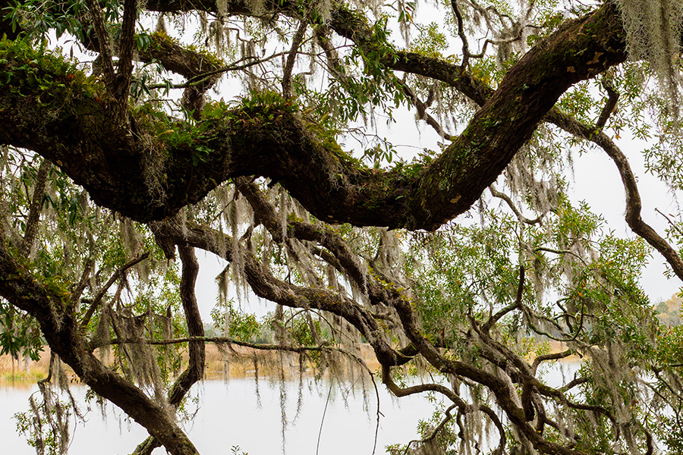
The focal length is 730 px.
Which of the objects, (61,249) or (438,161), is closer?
(438,161)

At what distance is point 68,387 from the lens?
6083mm

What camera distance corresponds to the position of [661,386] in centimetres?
609

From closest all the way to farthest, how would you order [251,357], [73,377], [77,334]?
[77,334], [251,357], [73,377]

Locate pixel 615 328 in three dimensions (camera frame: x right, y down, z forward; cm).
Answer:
(208, 77, 552)

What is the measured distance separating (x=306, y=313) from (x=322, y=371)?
0.80m

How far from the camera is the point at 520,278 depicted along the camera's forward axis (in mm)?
5660

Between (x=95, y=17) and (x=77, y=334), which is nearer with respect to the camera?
(x=95, y=17)

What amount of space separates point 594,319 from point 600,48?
3233 mm

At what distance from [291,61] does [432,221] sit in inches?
52.0

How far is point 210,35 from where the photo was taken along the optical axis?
16.7 feet

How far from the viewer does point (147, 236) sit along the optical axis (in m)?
6.03

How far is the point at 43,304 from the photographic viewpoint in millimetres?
4213

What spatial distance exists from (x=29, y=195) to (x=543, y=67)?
165 inches

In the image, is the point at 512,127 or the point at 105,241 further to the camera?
the point at 105,241

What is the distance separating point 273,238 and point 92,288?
1.54 meters

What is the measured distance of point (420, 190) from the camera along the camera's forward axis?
324 cm

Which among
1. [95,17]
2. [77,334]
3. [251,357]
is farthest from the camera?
[251,357]

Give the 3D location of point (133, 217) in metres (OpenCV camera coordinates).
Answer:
(-0.97, -0.04, 3.37)

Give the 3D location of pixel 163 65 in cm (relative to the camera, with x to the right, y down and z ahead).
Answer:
(-120, -108, 496)

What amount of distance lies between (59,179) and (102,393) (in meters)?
1.40

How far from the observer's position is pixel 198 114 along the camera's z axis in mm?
4054

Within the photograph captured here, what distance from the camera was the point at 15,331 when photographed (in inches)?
213
